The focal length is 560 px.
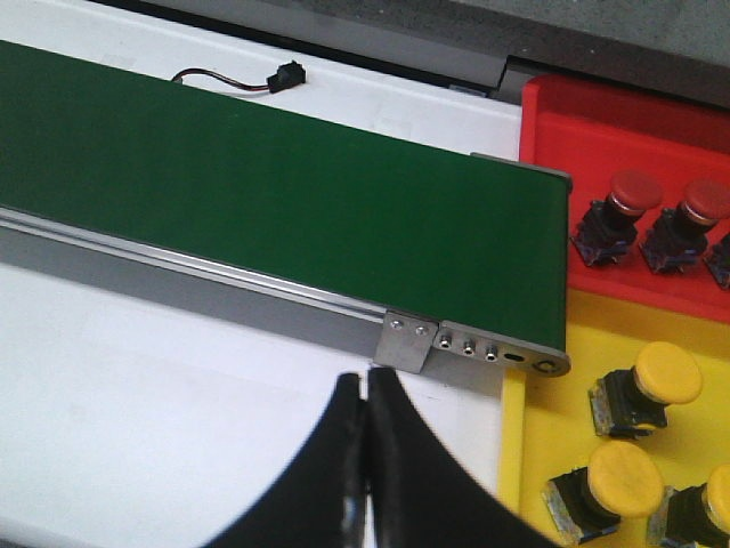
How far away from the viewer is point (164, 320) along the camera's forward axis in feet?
1.319

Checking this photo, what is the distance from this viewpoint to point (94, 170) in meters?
0.381

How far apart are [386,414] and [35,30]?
646 mm

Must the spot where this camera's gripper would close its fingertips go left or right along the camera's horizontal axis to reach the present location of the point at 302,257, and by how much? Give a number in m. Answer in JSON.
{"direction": "left", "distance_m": 0.043}

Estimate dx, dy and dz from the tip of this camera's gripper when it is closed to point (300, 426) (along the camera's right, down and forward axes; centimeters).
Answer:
(-4.5, 7.6, 25.1)

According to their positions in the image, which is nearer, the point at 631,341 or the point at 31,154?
the point at 31,154

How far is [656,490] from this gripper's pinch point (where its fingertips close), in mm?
241

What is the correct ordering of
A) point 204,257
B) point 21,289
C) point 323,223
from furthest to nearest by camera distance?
point 21,289 > point 323,223 > point 204,257

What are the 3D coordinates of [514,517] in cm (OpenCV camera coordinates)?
(1.7, 3.0, 6.6)

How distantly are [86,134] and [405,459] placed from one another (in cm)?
39.9

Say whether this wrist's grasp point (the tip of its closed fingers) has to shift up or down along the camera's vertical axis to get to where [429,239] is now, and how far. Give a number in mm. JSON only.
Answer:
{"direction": "up", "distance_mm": 47}

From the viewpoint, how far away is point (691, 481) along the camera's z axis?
368 millimetres

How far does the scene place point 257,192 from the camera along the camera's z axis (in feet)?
1.268

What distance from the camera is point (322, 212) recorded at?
382 millimetres

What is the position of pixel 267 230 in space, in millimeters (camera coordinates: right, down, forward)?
(-67, -21, 368)

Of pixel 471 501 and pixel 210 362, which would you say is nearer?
pixel 471 501

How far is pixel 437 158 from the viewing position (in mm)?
423

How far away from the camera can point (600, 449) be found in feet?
0.984

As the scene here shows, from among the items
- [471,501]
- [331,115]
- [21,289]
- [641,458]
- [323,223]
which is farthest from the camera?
[331,115]

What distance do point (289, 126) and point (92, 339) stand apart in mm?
207

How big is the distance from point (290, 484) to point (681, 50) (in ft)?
1.790

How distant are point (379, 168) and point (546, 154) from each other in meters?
0.208

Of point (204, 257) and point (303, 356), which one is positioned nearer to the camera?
point (204, 257)

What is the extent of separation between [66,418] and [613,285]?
384mm

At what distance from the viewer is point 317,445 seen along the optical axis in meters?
0.084

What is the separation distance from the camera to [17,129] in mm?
395

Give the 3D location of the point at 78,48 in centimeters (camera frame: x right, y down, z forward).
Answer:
(-29.0, -21.3, 56.2)
